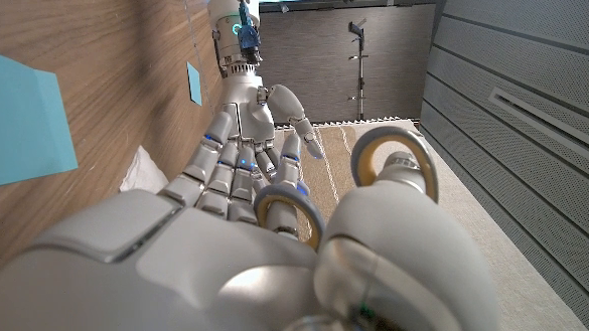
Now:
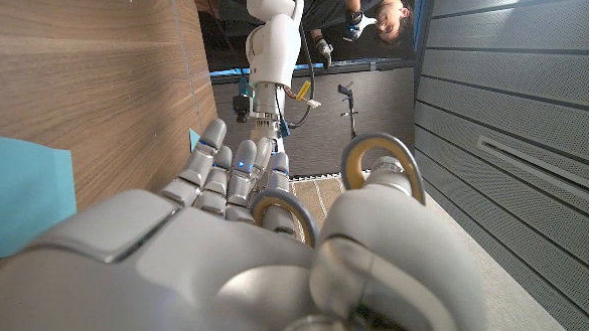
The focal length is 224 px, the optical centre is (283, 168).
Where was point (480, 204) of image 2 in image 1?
[479, 159]
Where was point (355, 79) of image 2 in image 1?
[369, 17]
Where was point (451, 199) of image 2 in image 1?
[451, 153]
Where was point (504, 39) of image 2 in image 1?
out of view
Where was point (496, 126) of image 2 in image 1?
[514, 77]
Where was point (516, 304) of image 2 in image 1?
[498, 250]
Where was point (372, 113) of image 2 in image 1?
[383, 57]
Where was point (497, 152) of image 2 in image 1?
[508, 106]
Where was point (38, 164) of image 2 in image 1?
[20, 86]
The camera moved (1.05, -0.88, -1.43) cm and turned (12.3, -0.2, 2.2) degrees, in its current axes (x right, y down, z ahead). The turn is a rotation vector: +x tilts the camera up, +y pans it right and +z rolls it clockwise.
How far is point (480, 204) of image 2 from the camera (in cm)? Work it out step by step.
Same point in image 1: (479, 159)
Lens distortion: small
Corrected for the turn = (479, 159) rotated by (-12.3, 0.2, -2.2) degrees = (483, 200)
Shift in y = 200 - 204 = -4 px, too small to triangulate
Estimated depth ≈ 151.3 cm
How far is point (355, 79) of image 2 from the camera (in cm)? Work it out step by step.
Same point in image 1: (369, 17)
Lens distortion: small, but non-square pixels can throw off triangulation
Estimated depth ≈ 199.6 cm
